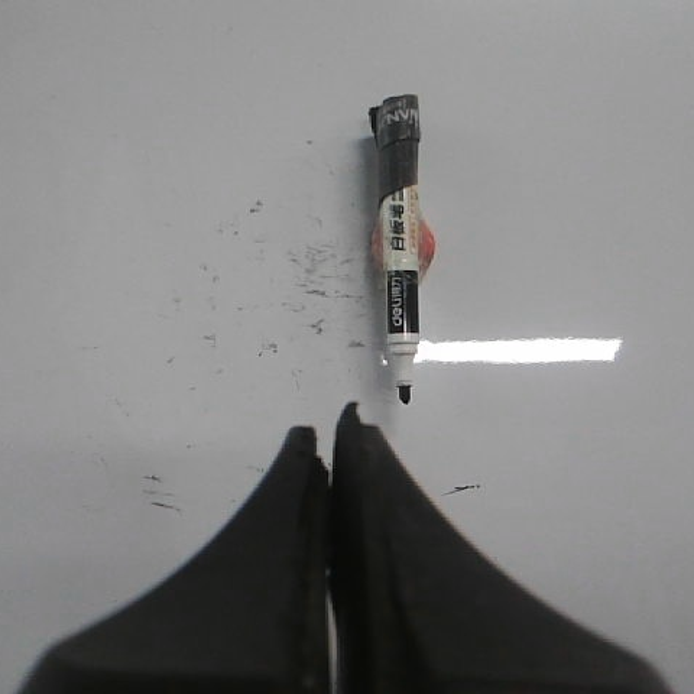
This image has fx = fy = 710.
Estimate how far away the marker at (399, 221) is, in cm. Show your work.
True size ≈ 13.4 cm
Opposite edges: (393, 96), (410, 400)
Size in pixels = √((410 - 393)² + (400 - 96)²) = 304 px
Distance = focal length × true size / size in pixels = 710 × 13.4 / 304 = 31.3 cm
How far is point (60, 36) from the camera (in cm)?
34.8
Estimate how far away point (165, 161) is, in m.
0.343
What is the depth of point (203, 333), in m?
0.335
